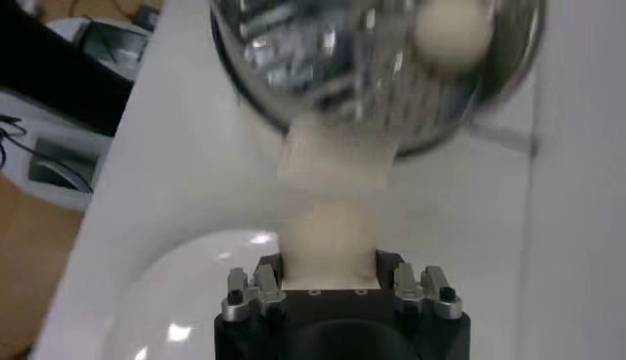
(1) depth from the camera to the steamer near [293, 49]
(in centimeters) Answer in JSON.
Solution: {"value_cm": 31.4}
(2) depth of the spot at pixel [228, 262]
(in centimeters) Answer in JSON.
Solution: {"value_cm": 39.6}
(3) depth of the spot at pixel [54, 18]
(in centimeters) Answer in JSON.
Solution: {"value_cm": 117.6}
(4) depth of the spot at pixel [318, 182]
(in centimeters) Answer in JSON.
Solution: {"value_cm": 25.0}
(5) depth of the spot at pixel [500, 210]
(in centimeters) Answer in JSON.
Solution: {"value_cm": 47.5}
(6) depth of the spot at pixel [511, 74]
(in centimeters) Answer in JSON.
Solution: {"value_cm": 27.0}
